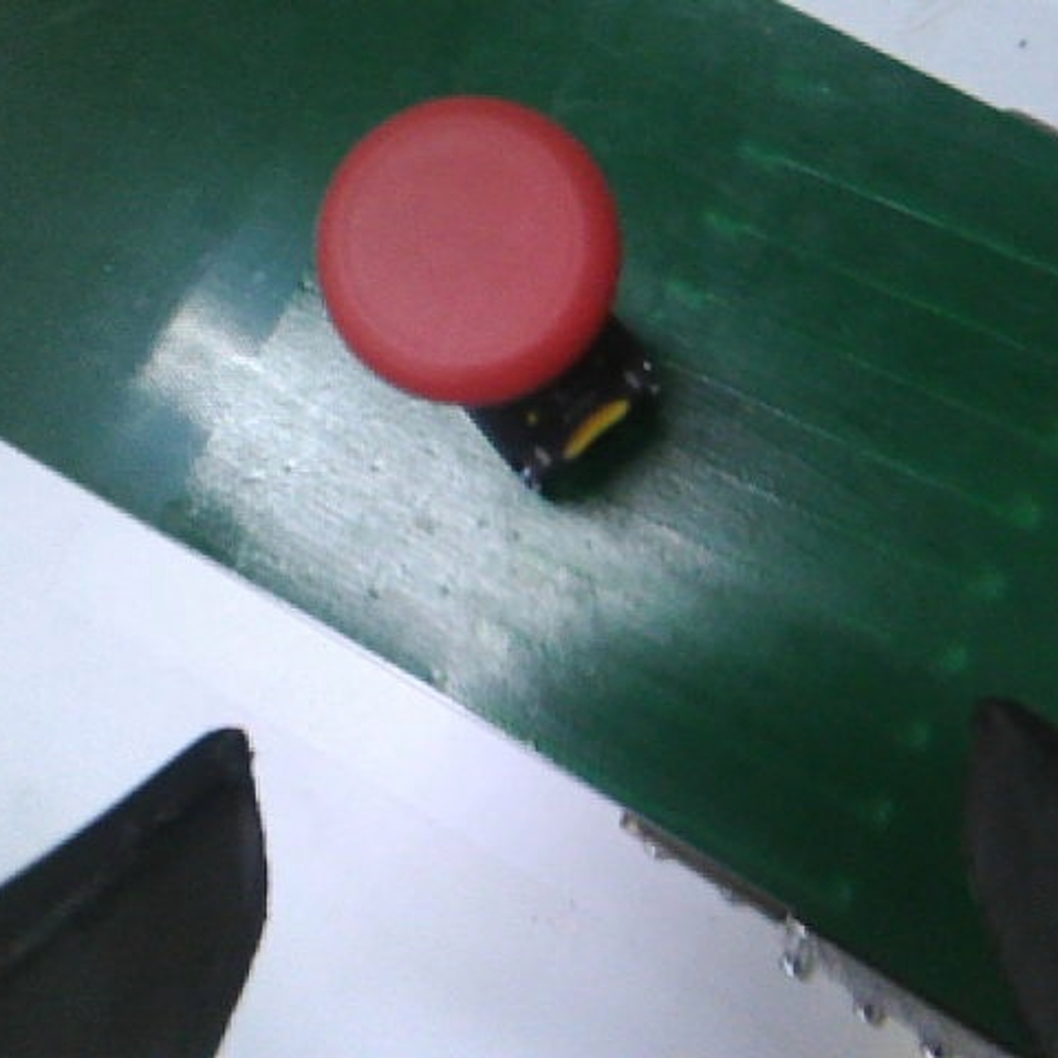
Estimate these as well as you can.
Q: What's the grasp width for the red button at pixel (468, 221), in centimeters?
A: 4.0 cm
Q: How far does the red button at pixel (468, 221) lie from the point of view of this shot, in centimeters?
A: 14.2 cm
